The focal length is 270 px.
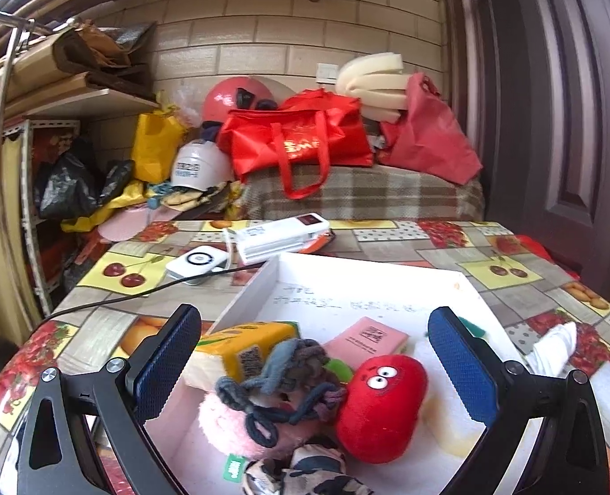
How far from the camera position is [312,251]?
1.430 ft

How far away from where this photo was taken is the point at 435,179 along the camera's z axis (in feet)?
2.285

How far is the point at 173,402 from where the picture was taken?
5.92 inches

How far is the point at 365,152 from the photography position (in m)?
0.728

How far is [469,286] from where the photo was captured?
0.920 ft

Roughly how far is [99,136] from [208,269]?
3.091 ft

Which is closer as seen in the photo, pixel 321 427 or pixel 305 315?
pixel 321 427

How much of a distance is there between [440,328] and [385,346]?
119 millimetres

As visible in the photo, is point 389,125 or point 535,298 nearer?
point 535,298

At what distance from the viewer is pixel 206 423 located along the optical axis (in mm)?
129

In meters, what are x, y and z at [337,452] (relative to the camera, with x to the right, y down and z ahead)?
(0.017, 0.112, 0.119)

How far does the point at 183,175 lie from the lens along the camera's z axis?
2.457 feet

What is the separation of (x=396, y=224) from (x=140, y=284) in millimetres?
508

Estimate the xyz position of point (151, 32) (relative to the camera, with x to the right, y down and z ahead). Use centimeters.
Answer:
(-64.5, -86.9, 73.2)

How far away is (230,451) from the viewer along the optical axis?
0.391 ft

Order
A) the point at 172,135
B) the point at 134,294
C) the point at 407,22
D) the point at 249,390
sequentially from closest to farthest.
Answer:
the point at 249,390 < the point at 134,294 < the point at 172,135 < the point at 407,22

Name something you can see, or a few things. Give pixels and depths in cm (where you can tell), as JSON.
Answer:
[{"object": "table", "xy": [443, 250], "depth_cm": 48.5}, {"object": "camouflage cloth", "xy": [305, 486]}, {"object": "white tray", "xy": [474, 295], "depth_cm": 26.2}]

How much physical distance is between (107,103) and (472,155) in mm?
1104
